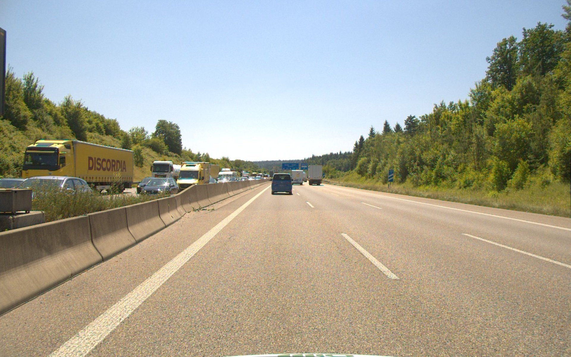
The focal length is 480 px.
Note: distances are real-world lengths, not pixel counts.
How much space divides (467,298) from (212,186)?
78.0 feet

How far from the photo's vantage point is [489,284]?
23.0 ft

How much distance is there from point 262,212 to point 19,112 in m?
52.3

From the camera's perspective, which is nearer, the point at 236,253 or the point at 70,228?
the point at 70,228

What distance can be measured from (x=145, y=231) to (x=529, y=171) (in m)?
31.8

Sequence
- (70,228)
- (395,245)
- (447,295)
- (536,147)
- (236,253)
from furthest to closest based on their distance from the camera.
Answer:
(536,147) → (395,245) → (236,253) → (70,228) → (447,295)

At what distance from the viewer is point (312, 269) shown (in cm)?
792

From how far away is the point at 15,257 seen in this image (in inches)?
232

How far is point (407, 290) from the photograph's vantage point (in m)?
6.56

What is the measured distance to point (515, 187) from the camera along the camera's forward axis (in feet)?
110

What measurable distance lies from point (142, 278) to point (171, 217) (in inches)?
339

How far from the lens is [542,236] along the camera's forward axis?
1275 cm

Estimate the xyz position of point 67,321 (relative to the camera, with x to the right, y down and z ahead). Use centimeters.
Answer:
(-236, 148, 509)

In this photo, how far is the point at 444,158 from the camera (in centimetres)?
5129

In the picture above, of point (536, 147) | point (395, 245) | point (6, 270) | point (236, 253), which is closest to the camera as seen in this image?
point (6, 270)

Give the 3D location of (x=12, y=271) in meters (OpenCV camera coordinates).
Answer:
(-3.35, 1.10, 5.80)

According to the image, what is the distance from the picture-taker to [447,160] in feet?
168

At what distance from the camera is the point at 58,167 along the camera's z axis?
32.6 m

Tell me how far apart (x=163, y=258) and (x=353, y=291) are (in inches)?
161

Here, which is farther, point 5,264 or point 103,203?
point 103,203

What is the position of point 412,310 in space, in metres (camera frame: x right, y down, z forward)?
(1.41, 1.48, 5.56)

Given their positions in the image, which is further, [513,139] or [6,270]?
[513,139]

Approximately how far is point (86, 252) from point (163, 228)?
5658 millimetres
